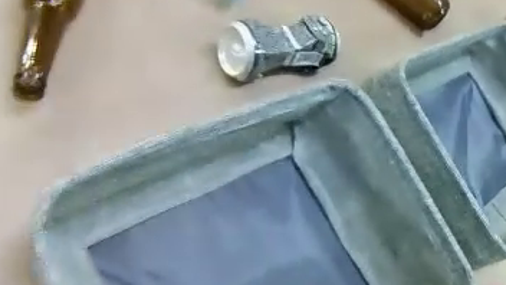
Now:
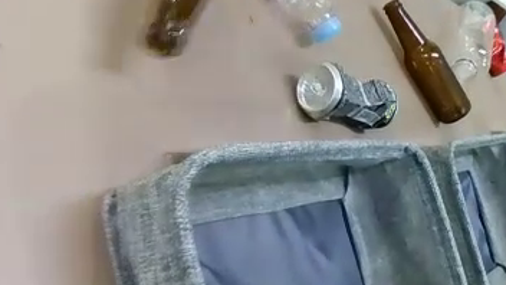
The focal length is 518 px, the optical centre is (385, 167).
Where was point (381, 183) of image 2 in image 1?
[330, 127]
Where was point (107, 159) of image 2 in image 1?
[21, 201]
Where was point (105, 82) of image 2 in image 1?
[5, 132]
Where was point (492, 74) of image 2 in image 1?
out of view
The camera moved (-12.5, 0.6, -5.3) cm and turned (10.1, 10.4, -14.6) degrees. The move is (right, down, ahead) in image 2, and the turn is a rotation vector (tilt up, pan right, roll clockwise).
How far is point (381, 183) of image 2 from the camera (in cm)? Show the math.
Same point in image 1: (330, 127)
Lens distortion: small
With the camera's turn undone = (330, 127) rotated by (-10.1, -10.4, 14.6) degrees = (233, 193)
Shift in x = 233 - 381 = -148 px
Pixels from centre = 233 - 385 = -152 px
Depth = (focal length × move right - pixels from centre × move ahead) / shift = (518 × (-12.5) - (-152) × (-5.3)) / (-148) = (-6475 - 805.6) / (-148) = -7280.6 / (-148) = 49.2 cm
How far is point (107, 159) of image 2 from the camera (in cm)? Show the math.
Same point in image 1: (21, 201)
Lens distortion: too large to triangulate
Depth by eye ≈ 29.4 cm
